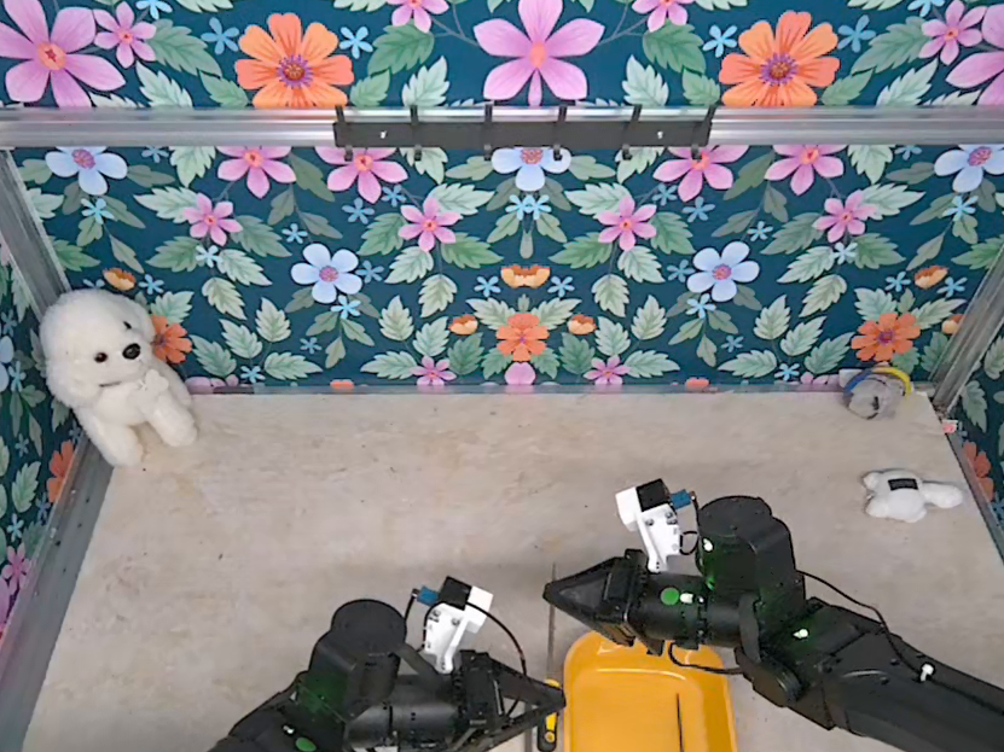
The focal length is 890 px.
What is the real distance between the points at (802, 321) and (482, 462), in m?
0.469
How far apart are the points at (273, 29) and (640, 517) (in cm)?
60.4
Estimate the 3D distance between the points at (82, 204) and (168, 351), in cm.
23.0
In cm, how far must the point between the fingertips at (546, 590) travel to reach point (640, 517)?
11.0
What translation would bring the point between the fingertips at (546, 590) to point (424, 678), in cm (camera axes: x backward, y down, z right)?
15.3, 4.5, -10.3
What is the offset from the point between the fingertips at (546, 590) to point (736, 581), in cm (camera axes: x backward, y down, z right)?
13.9, -2.6, 13.3
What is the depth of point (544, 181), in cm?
102.5
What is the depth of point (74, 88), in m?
0.928
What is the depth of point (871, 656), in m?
0.608
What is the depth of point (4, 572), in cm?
106.3
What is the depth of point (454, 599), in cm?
76.7
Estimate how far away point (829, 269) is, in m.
1.120
